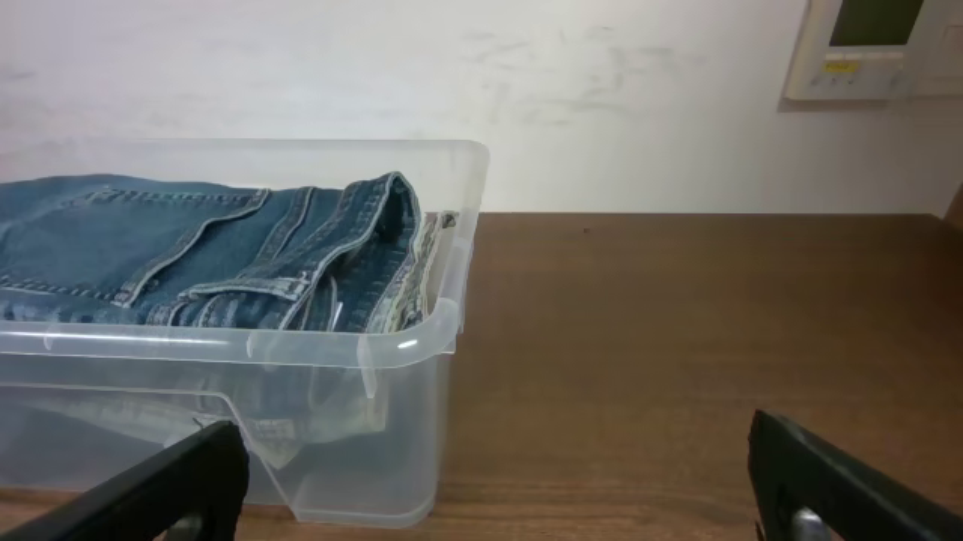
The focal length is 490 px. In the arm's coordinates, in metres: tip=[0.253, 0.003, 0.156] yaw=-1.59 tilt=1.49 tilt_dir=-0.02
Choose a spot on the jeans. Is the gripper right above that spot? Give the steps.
Jeans: pixel (197, 247)
Going straight down, the gripper lands: below the picture
Error right in the picture: about -0.172 m
Error up in the picture: about 0.199 m
Picture right, in the arm's axes = (cos(yaw), sin(yaw)) = (cos(-1.59), sin(-1.59)) = (-0.019, -1.000)
Picture up, in the arm's axes = (-sin(yaw), cos(yaw)) = (1.000, -0.019)
Move = error right * picture right + error up * picture up = -0.172 * (-0.019, -1.000) + 0.199 * (1.000, -0.019) = (0.202, 0.168) m
Goal = tip + move = (0.253, 0.003) + (0.202, 0.168) = (0.455, 0.171) m
Distance to move = sqrt(0.202^2 + 0.168^2) = 0.263 m
Lined up (within 0.02 m)? 0.263 >= 0.02, so no
